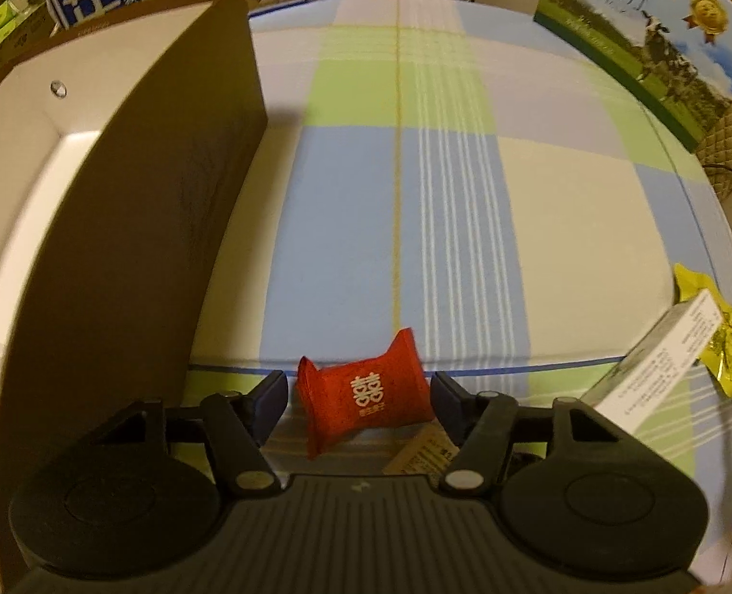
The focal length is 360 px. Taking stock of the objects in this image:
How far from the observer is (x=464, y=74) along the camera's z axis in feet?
0.88

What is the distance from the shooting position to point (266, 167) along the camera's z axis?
0.724 ft

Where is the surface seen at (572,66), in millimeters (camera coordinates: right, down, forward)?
(238, -262, 294)

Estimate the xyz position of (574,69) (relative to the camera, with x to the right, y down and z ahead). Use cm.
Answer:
(23.8, -25.6, 29.2)

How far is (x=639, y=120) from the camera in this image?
0.881ft

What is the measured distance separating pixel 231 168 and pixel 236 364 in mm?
114

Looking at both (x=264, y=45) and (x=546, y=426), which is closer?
(x=546, y=426)

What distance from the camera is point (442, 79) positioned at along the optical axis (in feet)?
0.86

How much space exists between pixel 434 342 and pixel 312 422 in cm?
7.6

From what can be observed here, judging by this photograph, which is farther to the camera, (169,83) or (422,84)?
(422,84)

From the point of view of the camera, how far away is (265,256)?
0.650 ft

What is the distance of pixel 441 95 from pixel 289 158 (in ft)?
0.45

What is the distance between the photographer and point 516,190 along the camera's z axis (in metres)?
0.22

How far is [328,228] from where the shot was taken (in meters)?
0.20

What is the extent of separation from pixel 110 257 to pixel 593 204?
0.951ft

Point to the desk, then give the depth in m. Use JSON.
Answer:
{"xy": [551, 212], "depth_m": 0.216}

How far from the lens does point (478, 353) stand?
18.2 cm

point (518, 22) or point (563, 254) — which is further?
point (518, 22)
